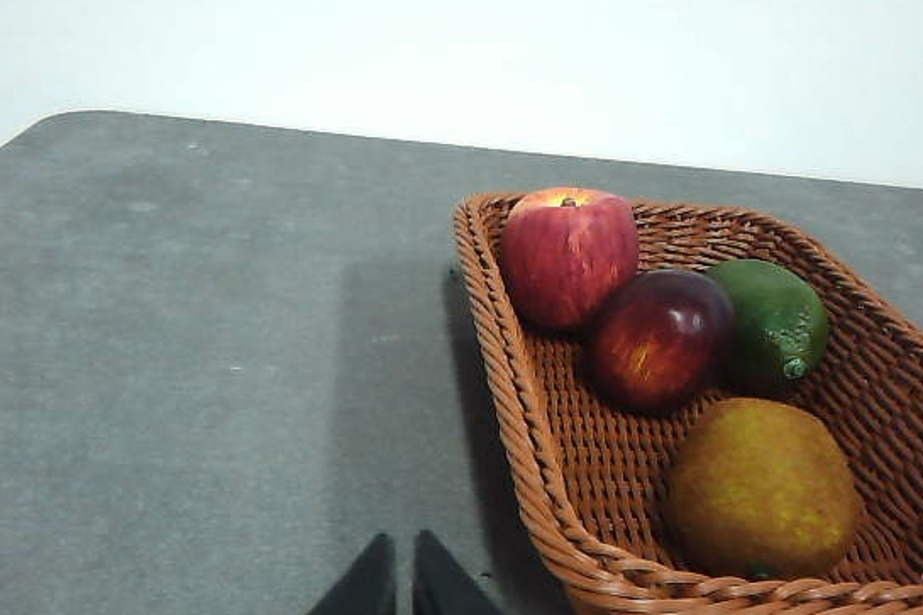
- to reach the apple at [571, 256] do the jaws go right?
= yes
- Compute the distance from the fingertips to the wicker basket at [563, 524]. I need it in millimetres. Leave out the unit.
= 104
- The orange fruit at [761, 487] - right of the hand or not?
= yes
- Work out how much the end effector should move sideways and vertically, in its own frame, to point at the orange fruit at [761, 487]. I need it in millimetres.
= right 114 / down 52
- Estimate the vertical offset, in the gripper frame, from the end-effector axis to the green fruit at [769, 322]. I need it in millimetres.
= down 30
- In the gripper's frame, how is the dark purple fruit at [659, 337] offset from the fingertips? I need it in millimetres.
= right 105 / down 30 / forward 203
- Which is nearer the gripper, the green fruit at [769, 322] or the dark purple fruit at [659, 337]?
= dark purple fruit
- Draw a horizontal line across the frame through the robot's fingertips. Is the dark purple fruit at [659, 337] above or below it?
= above
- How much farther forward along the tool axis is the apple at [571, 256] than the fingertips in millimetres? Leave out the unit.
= 257
